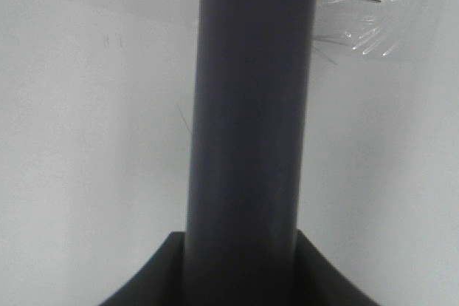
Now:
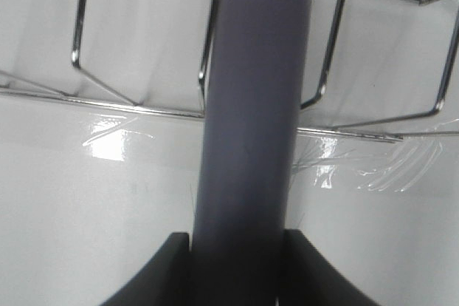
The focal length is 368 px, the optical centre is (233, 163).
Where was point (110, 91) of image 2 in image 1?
out of view
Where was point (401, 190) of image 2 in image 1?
[384, 54]
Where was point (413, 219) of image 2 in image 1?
[393, 86]
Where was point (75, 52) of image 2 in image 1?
out of view
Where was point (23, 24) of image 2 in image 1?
out of view
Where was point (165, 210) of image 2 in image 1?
[143, 68]
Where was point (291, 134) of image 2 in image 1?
moved
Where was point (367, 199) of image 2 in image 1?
[352, 63]
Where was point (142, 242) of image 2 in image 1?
[117, 103]
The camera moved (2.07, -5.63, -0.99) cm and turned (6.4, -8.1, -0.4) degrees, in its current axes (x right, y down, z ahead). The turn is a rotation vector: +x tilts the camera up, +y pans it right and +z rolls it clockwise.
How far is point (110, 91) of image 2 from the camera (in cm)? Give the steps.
In image 1: out of view, so can't triangulate
Depth by eye ≈ 20.9 cm
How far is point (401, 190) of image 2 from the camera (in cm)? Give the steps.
In image 1: (384, 54)
Lens distortion: small
With the camera's turn undone = (384, 54) rotated by (-6.4, 8.1, 0.4) degrees = (444, 93)
Parallax in y = 93 - 190 = -97 px
Pixels from centre = 93 - 163 = -70 px
Depth = (focal length × move down - pixels from centre × move ahead) / parallax = (368 × (-5.63) - (-70) × (-0.99)) / (-97) = (-2071.84 - 69.3) / (-97) = -2141.14 / (-97) = 22.1 cm
